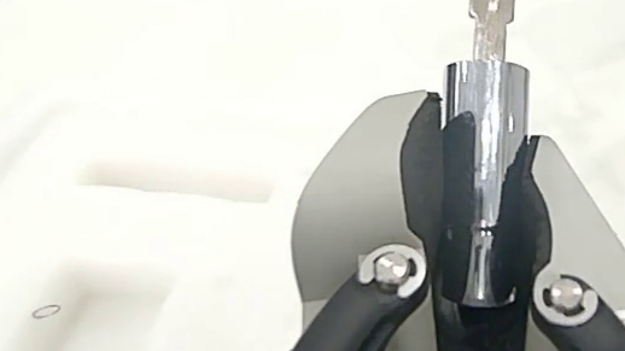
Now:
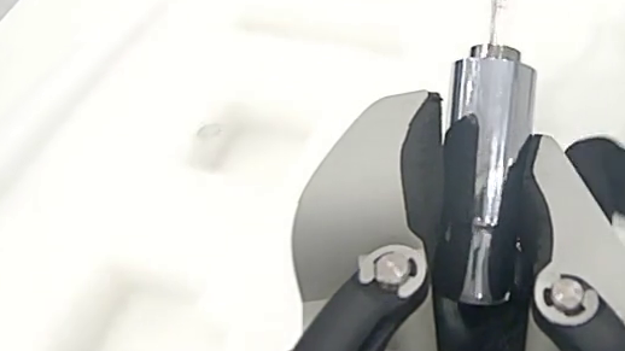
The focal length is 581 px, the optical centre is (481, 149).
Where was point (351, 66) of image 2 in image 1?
[213, 215]
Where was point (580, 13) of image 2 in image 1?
hidden
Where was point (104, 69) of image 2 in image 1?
out of view
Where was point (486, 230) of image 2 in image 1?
moved
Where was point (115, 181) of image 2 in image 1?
out of view
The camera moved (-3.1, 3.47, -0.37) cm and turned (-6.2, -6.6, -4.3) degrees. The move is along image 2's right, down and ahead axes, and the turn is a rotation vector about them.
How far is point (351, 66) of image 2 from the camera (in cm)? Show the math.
In image 1: (213, 215)
Lens distortion: small
With the camera's turn undone = (213, 215) rotated by (6.2, 6.6, 4.3) degrees = (290, 134)
Parallax in y = 134 − 66 = 68 px
Pixels from centre = 134 − 149 = -15 px
Depth = (focal length × move down − pixels from centre × move ahead) / parallax = (581 × 3.47 − (-15) × (-0.37)) / 68 = (2016.07 − 5.55) / 68 = 2010.52 / 68 = 29.6 cm
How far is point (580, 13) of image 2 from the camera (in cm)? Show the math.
In image 1: hidden, so can't triangulate
Depth ≈ 40.7 cm
